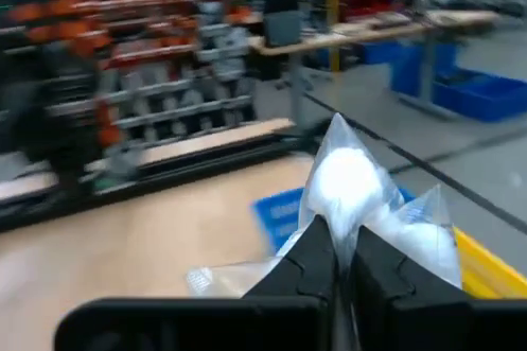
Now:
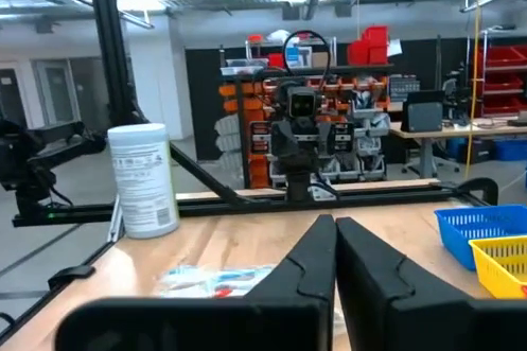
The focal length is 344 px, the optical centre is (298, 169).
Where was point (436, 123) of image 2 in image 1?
[297, 35]
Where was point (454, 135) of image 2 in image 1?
[317, 46]
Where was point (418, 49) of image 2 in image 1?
out of view
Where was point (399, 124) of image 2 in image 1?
[260, 39]
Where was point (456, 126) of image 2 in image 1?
[319, 36]
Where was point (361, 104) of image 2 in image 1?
[209, 18]
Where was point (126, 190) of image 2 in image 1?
out of view
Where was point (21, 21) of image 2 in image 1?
out of view
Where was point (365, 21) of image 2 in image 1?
out of view
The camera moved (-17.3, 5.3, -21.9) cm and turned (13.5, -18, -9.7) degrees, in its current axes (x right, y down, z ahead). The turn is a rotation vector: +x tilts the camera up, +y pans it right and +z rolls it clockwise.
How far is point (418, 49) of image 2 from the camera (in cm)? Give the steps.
Same point in image 1: out of view, so can't triangulate
Estimated depth ≈ 425.4 cm
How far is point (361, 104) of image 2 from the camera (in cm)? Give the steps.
Same point in image 1: (209, 18)
Lens distortion: small
Without the rotation = (209, 18) rotated by (-13.5, 18, 9.7) degrees = (339, 107)
Parallax in x = 339 - 361 = -22 px
Pixels from centre = 339 - 298 = 41 px
Depth = (focal length × move right - pixels from centre × move ahead) / parallax = (344 × (-17.3) - 41 × (-21.9)) / (-22) = (-5951.2 - (-897.9)) / (-22) = -5053.3 / (-22) = 229.7 cm
